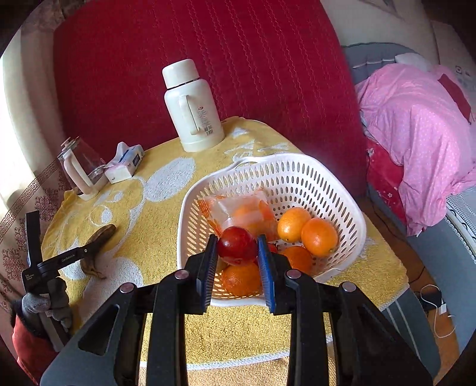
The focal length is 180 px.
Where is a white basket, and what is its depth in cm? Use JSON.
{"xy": [293, 180], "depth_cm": 23.6}
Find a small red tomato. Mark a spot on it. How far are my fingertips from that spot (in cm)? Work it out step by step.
Where the fingertips would meet: pixel (237, 245), depth ≈ 12.9 cm
Small red tomato: pixel (237, 247), depth ≈ 11.3 cm
Forward = object depth − fingertip depth = 11.3 − 12.9 = -1.6 cm
Right of the fingertips ≈ 0.0 cm
Down from the fingertips ≈ -0.3 cm
Distance = √(forward² + right² + down²) = √((-1.6)² + 0.0² + (-0.3)²) = 1.6 cm
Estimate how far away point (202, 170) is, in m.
0.378
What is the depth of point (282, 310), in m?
0.064
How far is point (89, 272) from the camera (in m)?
0.216
